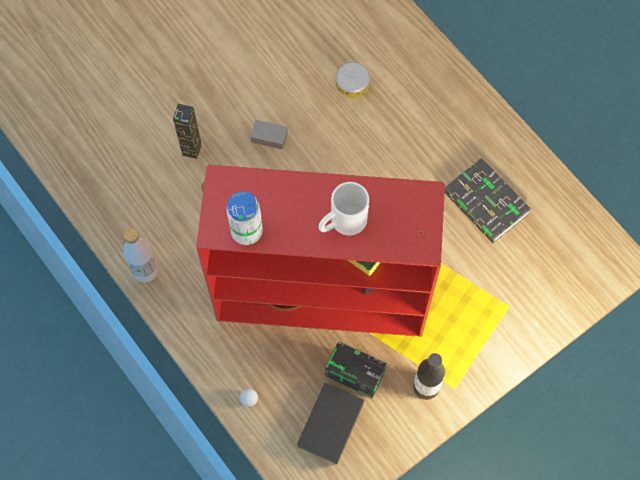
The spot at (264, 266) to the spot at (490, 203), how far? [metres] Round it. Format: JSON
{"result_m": 0.7}

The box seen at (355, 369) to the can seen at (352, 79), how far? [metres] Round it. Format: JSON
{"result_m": 0.7}

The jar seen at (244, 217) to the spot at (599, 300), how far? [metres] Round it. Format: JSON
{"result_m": 1.0}

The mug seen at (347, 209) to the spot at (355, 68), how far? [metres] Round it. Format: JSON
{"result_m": 0.7}

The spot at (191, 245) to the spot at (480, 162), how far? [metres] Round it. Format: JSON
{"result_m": 0.7}

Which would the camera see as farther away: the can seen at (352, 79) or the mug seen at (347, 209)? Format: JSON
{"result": "can"}

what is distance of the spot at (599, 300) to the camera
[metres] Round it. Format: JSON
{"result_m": 2.8}

